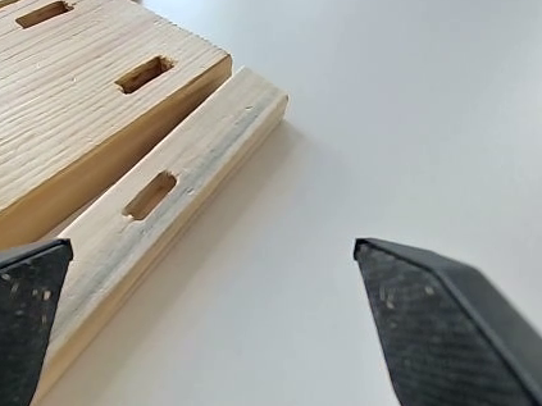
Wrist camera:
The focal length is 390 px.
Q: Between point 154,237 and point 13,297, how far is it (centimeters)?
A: About 7.3 centimeters.
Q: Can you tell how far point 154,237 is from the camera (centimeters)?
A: 14.0 centimeters, roughly.
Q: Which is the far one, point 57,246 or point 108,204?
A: point 108,204
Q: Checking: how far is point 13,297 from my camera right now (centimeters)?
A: About 6.8 centimeters.
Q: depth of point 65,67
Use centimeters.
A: About 17.6 centimeters from the camera.
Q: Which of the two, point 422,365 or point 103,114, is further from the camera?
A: Farther: point 103,114
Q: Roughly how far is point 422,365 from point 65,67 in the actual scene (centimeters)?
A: 18.5 centimeters or so.
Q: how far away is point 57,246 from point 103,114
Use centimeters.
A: Around 9.0 centimeters, point to point.
